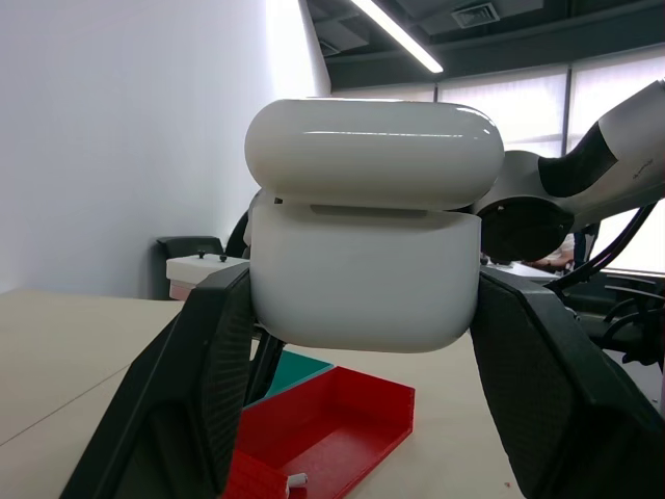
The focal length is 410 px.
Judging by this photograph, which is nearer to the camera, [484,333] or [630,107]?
[484,333]

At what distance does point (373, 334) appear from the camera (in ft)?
0.284

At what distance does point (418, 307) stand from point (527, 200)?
0.249 m

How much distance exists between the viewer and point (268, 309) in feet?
0.290

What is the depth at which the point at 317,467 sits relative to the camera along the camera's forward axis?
0.285 metres

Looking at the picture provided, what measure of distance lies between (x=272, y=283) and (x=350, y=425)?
0.974 feet

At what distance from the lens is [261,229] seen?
0.291 ft

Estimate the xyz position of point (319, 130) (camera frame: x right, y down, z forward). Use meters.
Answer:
(-0.002, -0.022, 0.076)

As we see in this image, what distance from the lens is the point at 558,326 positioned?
6.7cm

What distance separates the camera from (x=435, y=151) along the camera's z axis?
74mm

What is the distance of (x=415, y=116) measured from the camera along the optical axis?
76 millimetres

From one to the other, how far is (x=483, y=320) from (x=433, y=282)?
0.052 feet

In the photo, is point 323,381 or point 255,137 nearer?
point 255,137

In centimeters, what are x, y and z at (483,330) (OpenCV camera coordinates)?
(3.3, 1.8, 9.0)

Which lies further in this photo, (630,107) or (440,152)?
(630,107)

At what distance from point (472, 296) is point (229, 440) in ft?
0.185

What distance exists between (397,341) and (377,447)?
27.1cm

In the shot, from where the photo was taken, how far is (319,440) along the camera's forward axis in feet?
1.055

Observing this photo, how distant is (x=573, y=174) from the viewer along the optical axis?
0.294m

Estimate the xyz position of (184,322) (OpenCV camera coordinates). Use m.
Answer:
(-0.025, 0.012, 0.070)

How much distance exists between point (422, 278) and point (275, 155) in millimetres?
38
